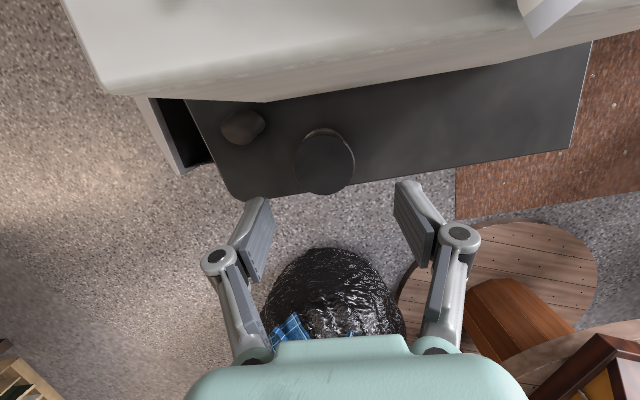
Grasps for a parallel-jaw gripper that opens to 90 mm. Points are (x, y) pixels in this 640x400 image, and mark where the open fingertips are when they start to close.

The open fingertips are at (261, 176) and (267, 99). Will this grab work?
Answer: No

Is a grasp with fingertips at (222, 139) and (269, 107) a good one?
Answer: Yes

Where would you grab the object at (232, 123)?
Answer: [[226, 102], [264, 147]]

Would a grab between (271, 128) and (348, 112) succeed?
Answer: No

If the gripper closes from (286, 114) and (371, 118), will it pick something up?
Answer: No

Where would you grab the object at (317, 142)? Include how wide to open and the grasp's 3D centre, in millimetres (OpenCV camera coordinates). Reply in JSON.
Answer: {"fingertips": [[284, 156], [364, 157]], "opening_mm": 68, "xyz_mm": [4, -36, 194]}

